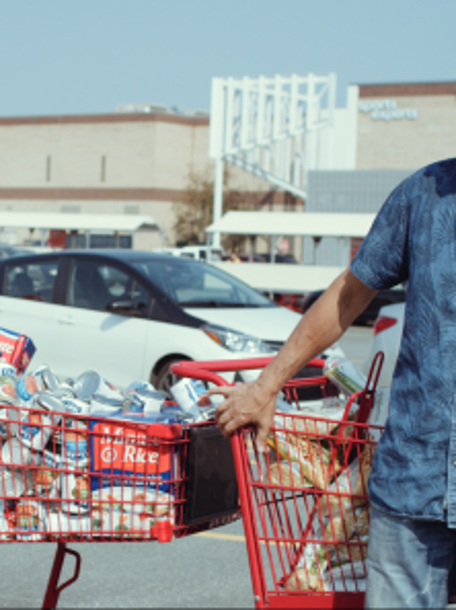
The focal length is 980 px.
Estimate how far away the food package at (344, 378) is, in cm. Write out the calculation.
Edge pixels: (327, 358), (361, 391)
Actual size: about 14.0 cm
Apparent size = sqrt((361 - 327)^2 + (391 - 358)^2) = 47 px
Depth = focal length * actual size / apparent size = 980 * 14.0 / 47 = 291.9 cm
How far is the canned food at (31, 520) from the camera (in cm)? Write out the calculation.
Edge pixels: (30, 499), (30, 540)
Actual size: about 12.4 cm
Apparent size = 540 - 499 = 41 px
Depth = focal length * actual size / apparent size = 980 * 12.4 / 41 = 296.4 cm
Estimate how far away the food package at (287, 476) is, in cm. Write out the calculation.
Edge pixels: (269, 482), (311, 484)
Actual size: about 11.7 cm
Apparent size = sqrt((311 - 269)^2 + (484 - 482)^2) = 42 px
Depth = focal length * actual size / apparent size = 980 * 11.7 / 42 = 273.0 cm
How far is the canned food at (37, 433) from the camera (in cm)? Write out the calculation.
Edge pixels: (35, 412), (35, 450)
Actual size: about 11.7 cm
Apparent size = 450 - 412 = 38 px
Depth = focal length * actual size / apparent size = 980 * 11.7 / 38 = 301.7 cm
